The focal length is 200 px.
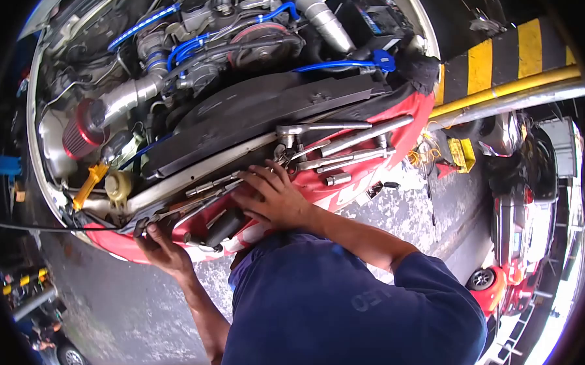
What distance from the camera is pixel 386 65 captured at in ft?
1.395

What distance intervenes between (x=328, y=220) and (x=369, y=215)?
70.13 inches

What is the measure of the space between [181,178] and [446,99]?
2.153 metres

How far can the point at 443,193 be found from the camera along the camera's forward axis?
232.1 cm

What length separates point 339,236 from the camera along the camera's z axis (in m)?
0.402

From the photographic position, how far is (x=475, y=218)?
282.6 cm

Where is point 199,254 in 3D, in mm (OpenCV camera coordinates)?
(-295, 227, 561)

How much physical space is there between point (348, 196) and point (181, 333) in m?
2.253

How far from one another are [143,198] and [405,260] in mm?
576

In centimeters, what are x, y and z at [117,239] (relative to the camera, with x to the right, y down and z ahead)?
(-62.6, 20.6, 49.4)

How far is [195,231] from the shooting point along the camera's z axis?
42.6cm

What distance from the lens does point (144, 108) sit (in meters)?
0.524

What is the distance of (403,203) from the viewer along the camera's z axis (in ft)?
6.826

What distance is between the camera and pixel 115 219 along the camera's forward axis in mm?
345

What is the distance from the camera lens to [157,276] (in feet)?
4.809

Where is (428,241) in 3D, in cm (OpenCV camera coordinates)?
(193.6, 83.9, 229.3)

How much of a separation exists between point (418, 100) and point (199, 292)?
0.791m
